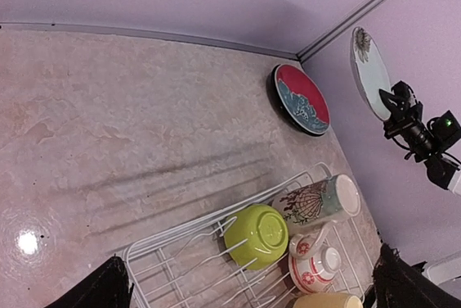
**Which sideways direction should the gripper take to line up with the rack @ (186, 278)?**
left

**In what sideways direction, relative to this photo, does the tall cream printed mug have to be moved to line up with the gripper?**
left

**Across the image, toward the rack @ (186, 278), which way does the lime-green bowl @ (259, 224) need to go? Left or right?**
left

